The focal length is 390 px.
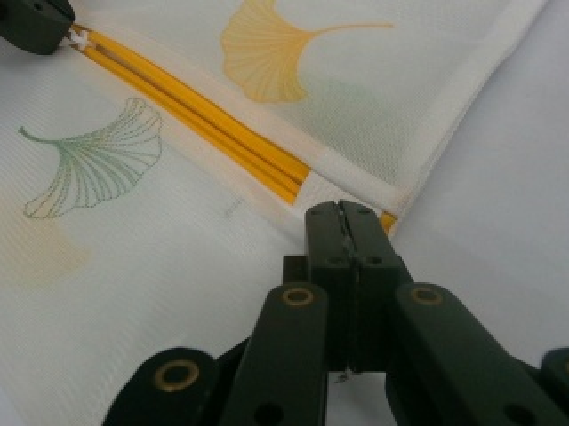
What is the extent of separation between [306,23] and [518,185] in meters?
0.092

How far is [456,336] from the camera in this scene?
0.057 m

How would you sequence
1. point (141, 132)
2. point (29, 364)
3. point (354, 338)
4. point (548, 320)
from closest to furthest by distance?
point (354, 338), point (548, 320), point (29, 364), point (141, 132)

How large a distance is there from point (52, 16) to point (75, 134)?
49 mm

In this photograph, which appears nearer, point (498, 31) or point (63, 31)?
point (498, 31)

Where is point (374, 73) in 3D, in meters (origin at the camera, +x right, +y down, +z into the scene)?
(0.030, -0.047, 0.128)

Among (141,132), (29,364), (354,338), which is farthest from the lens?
(141,132)

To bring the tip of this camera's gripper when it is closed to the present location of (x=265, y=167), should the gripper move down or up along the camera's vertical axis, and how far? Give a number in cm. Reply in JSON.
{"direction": "up", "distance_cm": 2.3}

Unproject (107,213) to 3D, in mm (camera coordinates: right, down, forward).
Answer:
(-58, 0, 131)

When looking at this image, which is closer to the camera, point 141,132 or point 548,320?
point 548,320

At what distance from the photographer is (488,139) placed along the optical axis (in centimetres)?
11.7

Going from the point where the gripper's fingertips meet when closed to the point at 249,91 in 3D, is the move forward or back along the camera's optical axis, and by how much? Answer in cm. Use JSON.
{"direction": "forward", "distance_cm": 2.4}

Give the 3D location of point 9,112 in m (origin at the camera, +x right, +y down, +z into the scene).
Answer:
(-0.108, -0.040, 0.158)

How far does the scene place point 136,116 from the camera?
0.479ft

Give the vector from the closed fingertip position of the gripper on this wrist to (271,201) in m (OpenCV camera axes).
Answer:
(-0.019, -0.012, 0.009)

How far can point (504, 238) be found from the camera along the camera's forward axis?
0.106 meters

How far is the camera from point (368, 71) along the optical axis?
129 millimetres

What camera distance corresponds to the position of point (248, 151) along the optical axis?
0.420 ft

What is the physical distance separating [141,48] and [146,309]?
10.2 centimetres

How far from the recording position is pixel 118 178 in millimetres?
135

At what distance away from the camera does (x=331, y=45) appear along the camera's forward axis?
0.135 metres

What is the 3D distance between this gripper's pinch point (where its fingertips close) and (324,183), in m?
0.017

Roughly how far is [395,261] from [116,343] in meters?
0.085

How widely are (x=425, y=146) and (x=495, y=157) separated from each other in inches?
0.88

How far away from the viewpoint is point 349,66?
13.1 cm

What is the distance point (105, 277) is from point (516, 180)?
129 millimetres

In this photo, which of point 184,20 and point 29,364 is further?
point 184,20
